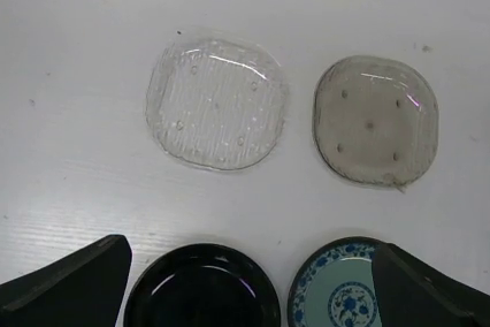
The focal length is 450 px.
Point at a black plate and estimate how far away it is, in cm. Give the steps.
Position in the image: (201, 317)
Edge pixels: (124, 323), (280, 323)
Apparent size = 280 − 124 = 156 px
True size ≈ 14.8 cm
Distance from the camera = focal length × true size ÷ apparent size = 450 × 14.8 ÷ 156 = 42.7 cm
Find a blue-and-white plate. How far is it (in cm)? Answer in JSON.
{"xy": [334, 322], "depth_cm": 47.0}
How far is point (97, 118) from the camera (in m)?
0.46
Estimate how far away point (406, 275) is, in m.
0.11
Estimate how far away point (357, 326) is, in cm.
47.4
